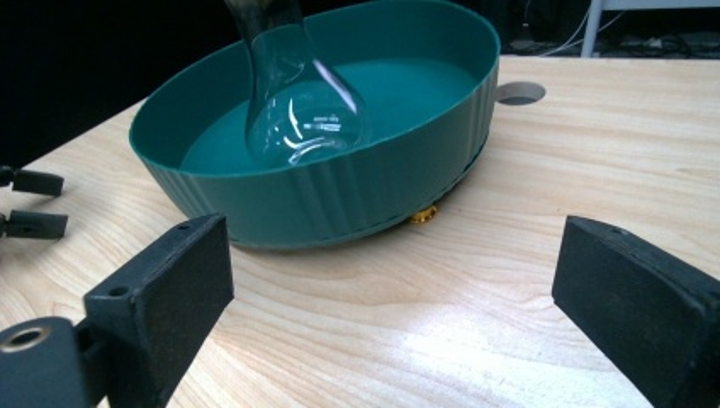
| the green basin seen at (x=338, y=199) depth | 20.0 cm |
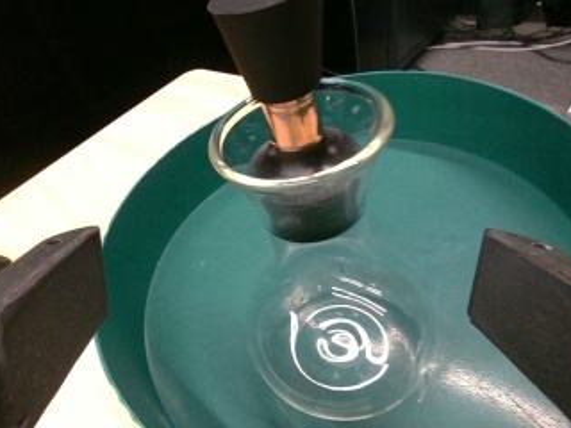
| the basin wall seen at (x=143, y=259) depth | 26.5 cm |
